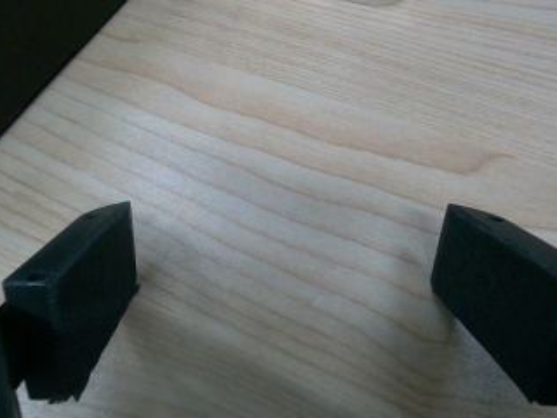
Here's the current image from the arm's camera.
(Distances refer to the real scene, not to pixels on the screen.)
Point (489, 74) and point (394, 117) sit about 4.4 centimeters from each other.
The camera sees point (394, 117) at a depth of 13.1 centimeters.
The depth of point (489, 74) is 14.4 centimeters.
The scene depth at point (180, 157) is 11.8 centimeters.
Of point (540, 337) and point (462, 197), the camera is farther from point (462, 197).
